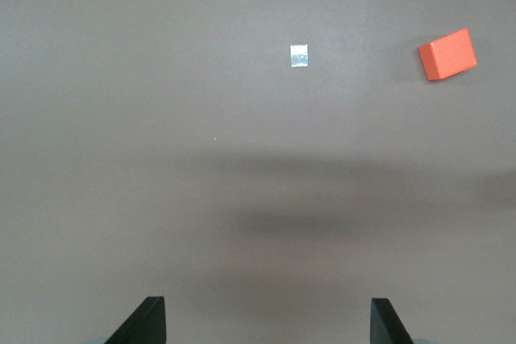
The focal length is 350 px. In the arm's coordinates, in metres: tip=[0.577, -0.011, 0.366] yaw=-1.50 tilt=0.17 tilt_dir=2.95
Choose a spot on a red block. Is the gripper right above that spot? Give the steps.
Red block: pixel (448, 55)
Where the gripper would land: (294, 153)
Offset right in the picture ≈ 0.203 m
Offset up in the picture ≈ 0.135 m
Picture right, in the arm's axes = (cos(yaw), sin(yaw)) = (cos(-1.50), sin(-1.50)) = (0.071, -0.997)
Picture up, in the arm's axes = (-sin(yaw), cos(yaw)) = (0.997, 0.071)
Move = offset right × picture right + offset up × picture up = 0.203 × (0.071, -0.997) + 0.135 × (0.997, 0.071) = (0.149, -0.193) m
New position = tip + move = (0.577, -0.011) + (0.149, -0.193) = (0.726, -0.204) m
Distance to move = √(0.149² + (-0.193)²) = 0.244 m
Lined up (within 0.02 m)? 0.244 ≥ 0.02, so no
